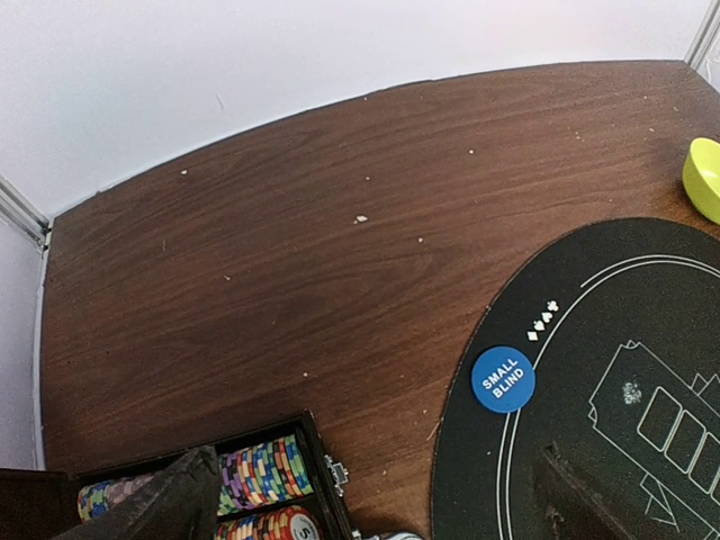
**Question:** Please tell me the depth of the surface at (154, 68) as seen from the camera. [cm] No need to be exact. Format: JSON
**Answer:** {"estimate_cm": 31}

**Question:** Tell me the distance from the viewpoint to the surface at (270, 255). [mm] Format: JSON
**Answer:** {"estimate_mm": 317}

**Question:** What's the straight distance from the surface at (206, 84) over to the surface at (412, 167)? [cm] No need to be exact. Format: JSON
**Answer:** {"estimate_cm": 24}

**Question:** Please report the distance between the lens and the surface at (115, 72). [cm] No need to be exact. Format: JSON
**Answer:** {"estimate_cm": 29}

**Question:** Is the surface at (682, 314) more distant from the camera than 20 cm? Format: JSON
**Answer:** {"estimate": true}

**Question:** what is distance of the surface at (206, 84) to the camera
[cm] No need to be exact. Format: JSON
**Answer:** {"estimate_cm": 35}

